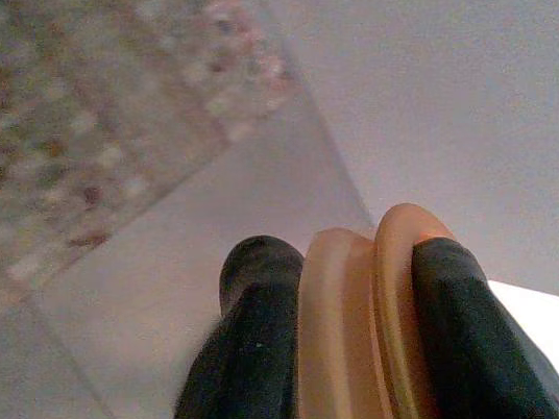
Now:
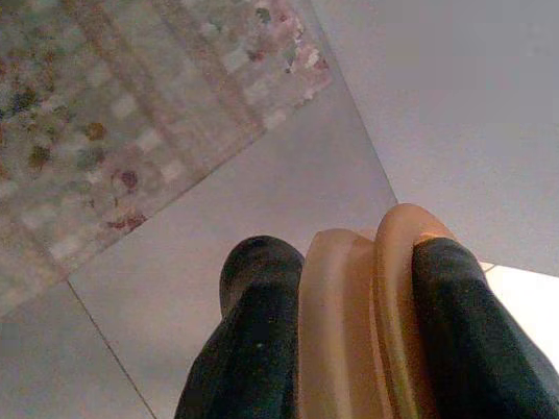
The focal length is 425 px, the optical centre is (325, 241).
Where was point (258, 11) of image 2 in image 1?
[217, 24]
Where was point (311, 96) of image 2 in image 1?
[275, 107]
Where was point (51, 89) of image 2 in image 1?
[4, 107]
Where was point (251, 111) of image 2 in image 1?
[215, 123]
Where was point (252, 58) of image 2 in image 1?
[214, 71]
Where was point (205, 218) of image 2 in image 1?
[171, 233]
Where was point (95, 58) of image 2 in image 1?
[50, 75]
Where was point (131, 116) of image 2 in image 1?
[90, 131]
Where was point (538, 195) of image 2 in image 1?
[494, 204]
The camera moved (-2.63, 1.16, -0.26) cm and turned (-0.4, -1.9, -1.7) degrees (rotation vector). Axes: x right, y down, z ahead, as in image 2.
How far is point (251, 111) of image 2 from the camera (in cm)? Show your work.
Same point in image 1: (215, 123)
Lens distortion: small
Without the rotation = (215, 123) rotated by (0.4, 1.9, 1.7) degrees = (233, 118)
Parallax in x = 233 − 251 = -18 px
Pixels from centre = 233 − 325 = -92 px
Depth = (focal length × move right − pixels from centre × move ahead) / parallax = (425 × (-2.63) − (-92) × (-0.26)) / (-18) = (-1117.75 − 23.92) / (-18) = -1141.67 / (-18) = 63.4 cm
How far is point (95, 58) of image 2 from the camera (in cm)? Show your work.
Same point in image 1: (50, 75)
Lens distortion: small
Without the rotation = (50, 75) rotated by (0.4, 1.9, 1.7) degrees = (74, 67)
Parallax in x = 74 − 95 = -21 px
Pixels from centre = 74 − 325 = -251 px
Depth = (focal length × move right − pixels from centre × move ahead) / parallax = (425 × (-2.63) − (-251) × (-0.26)) / (-21) = (-1117.75 − 65.26) / (-21) = -1183.01 / (-21) = 56.3 cm
